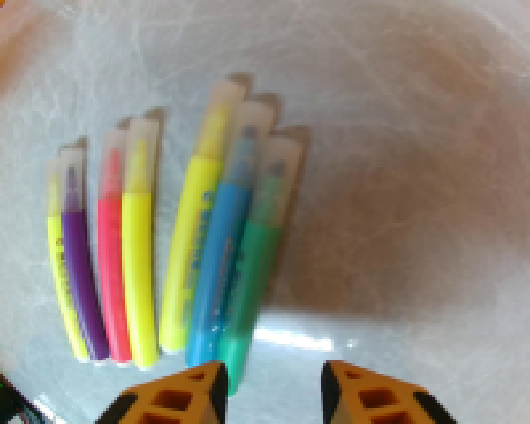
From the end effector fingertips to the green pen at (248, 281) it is 38 mm.
